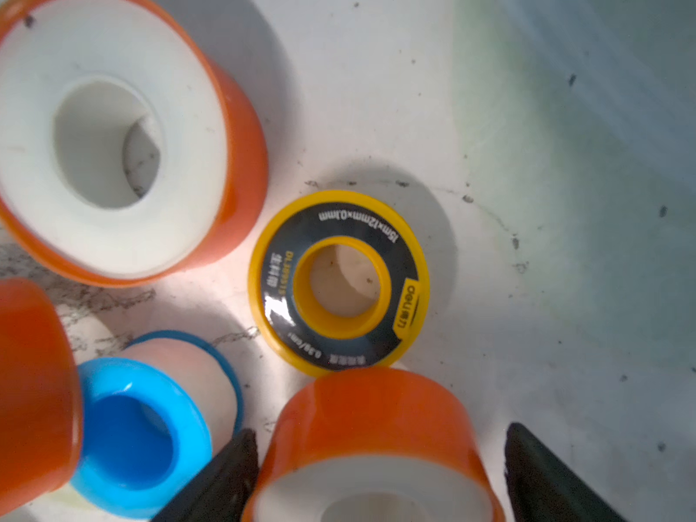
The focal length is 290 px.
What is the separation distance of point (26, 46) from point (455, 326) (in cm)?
14.5

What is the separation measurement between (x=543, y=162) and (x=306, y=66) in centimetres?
8.5

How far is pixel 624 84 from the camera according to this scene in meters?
0.089

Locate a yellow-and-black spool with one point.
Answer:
(339, 282)

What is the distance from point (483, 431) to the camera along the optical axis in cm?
10.8

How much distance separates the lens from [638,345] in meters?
0.096

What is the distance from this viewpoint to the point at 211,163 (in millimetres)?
87

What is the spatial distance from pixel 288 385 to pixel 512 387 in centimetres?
8.6

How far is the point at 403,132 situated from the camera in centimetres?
9.9

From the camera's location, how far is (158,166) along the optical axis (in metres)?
0.112

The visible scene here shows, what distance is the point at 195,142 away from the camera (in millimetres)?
87

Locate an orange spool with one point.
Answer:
(375, 433)

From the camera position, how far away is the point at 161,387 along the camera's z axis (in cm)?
9.9

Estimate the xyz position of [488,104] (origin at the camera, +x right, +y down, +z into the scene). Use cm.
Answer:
(4.7, -4.8, 9.5)

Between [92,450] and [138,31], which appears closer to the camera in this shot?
[138,31]

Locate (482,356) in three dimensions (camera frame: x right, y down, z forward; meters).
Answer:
(0.050, 0.033, 0.104)
